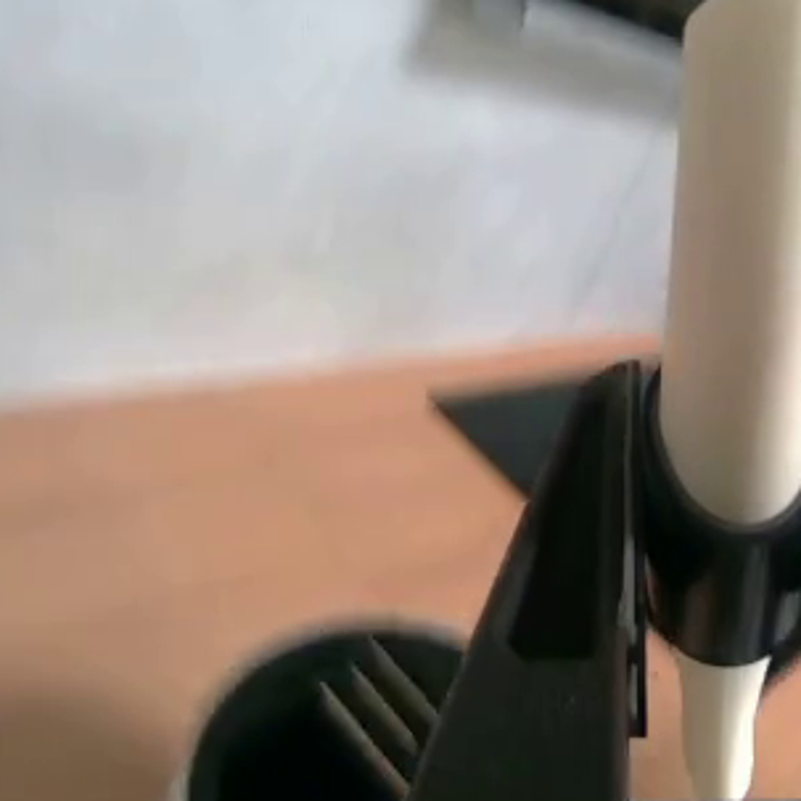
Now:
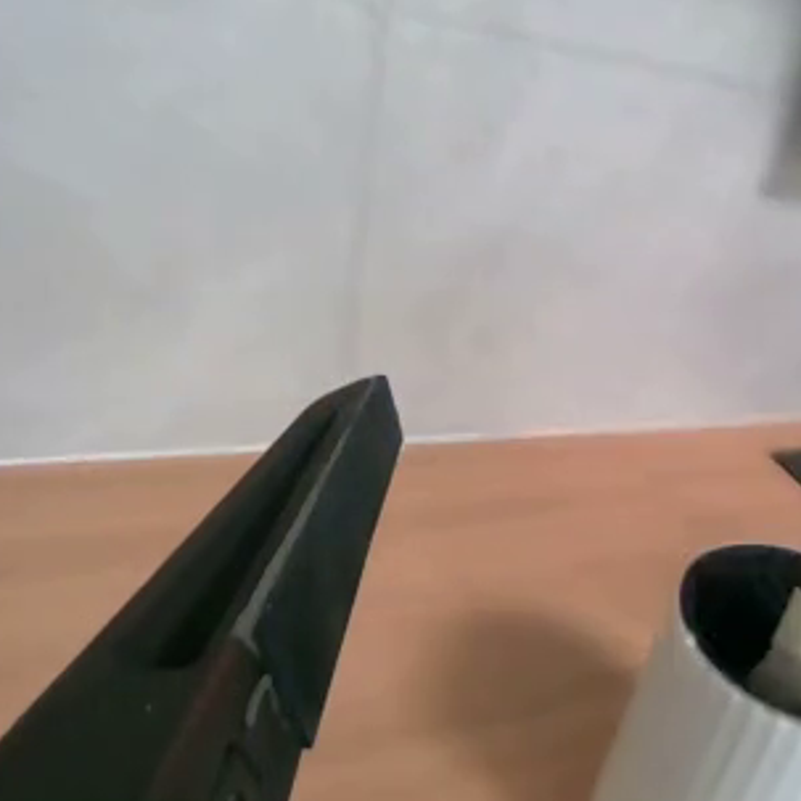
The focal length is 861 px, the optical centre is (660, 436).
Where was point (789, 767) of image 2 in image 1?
out of view
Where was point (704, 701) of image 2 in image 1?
out of view
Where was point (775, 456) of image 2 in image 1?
[438, 402]
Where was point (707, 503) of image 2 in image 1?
[342, 479]
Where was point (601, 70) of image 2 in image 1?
out of view
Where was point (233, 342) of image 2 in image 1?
out of view
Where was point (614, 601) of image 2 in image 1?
[202, 659]
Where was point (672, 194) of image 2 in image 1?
[268, 52]
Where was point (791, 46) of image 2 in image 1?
out of view
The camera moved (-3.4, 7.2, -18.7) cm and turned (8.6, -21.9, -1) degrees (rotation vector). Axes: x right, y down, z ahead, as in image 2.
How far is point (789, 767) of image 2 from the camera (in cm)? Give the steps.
In image 1: out of view, so can't triangulate
Depth by eye ≈ 43.2 cm
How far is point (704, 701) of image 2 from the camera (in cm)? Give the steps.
In image 1: out of view, so can't triangulate
Depth by eye ≈ 42.2 cm
